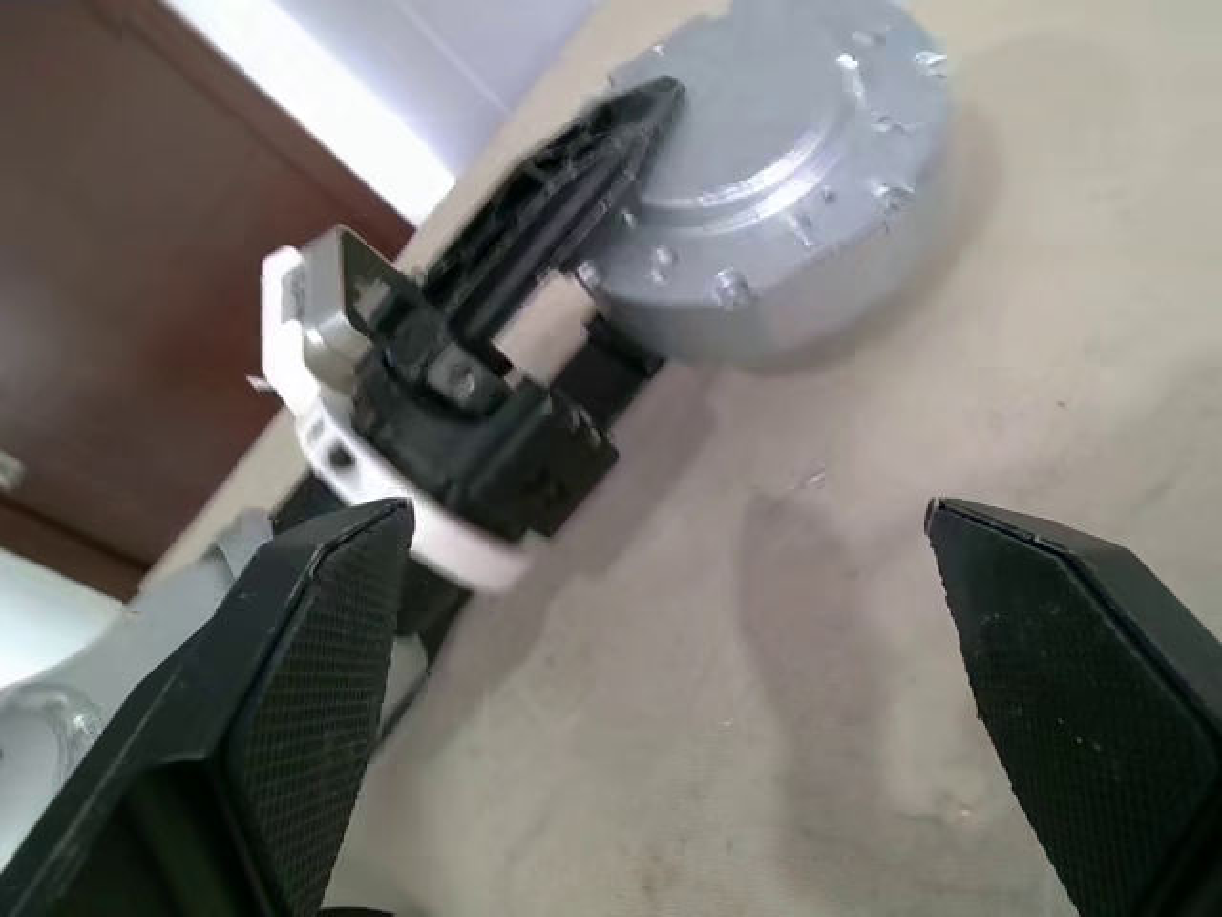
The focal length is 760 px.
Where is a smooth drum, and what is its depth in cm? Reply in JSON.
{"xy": [787, 211], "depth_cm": 14.1}
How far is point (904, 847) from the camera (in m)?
0.127
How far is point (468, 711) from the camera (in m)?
0.214
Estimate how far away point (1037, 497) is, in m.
0.141
